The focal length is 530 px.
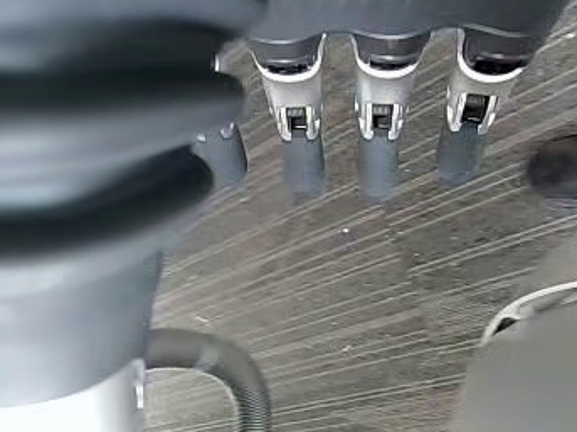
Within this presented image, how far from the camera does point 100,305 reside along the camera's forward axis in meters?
0.065

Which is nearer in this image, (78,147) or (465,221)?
(78,147)

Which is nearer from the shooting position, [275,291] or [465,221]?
[465,221]

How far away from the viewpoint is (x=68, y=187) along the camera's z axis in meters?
0.056

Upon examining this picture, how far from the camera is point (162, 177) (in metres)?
0.065

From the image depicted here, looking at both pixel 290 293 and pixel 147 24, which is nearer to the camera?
pixel 147 24

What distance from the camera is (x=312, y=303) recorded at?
0.828 m

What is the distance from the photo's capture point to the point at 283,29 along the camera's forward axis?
0.311 feet

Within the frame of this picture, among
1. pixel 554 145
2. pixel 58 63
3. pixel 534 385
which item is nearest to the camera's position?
pixel 58 63

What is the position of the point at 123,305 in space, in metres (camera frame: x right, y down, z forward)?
(-0.021, 0.011, 0.068)

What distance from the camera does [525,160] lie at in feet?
1.999

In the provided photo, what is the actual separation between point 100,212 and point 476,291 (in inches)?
26.65

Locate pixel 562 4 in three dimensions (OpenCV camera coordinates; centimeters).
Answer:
(5.3, -4.1, 10.2)

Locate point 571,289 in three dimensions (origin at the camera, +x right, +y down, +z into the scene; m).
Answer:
(0.091, 0.024, 0.163)

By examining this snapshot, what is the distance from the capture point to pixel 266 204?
83.8cm

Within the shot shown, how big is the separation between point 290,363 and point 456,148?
74.5 cm

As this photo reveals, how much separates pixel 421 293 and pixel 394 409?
19.7cm

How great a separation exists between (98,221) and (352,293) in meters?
0.741

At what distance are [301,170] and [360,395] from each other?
704 millimetres

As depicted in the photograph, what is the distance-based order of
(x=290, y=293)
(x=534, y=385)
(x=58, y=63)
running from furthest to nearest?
(x=290, y=293) > (x=534, y=385) > (x=58, y=63)

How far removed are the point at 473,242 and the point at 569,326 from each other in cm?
54.9

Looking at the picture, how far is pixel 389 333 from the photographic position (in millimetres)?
760

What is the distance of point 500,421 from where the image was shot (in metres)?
0.118
